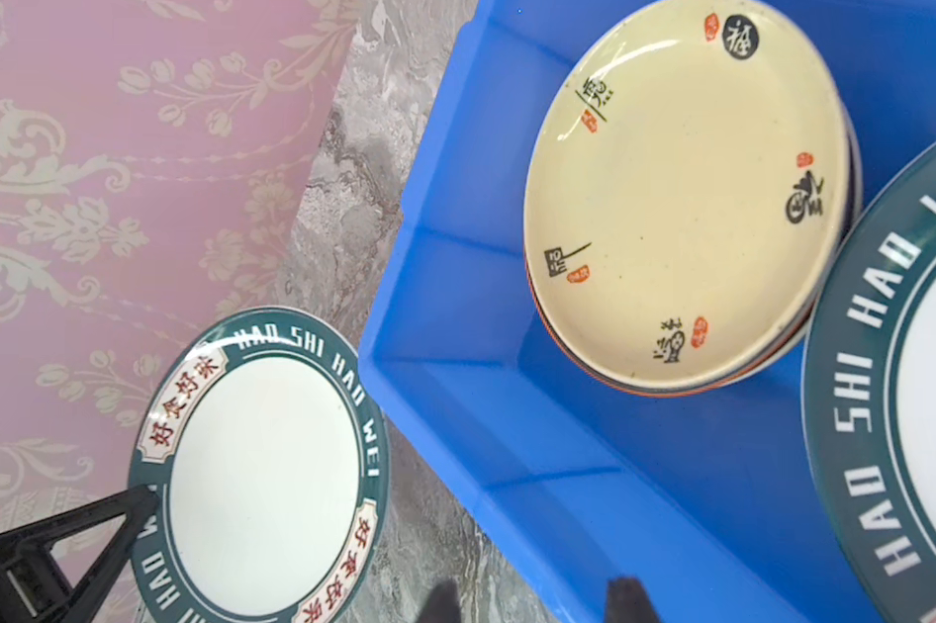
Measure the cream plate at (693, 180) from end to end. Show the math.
Actual span ≈ 15.4 cm
Edge pixels: (595, 372), (776, 11)
Span in pixels = sqrt((776 - 595)^2 + (372 - 11)^2) = 404 px
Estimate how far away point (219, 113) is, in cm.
61.6
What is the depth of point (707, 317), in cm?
26.6
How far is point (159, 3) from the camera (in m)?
0.558
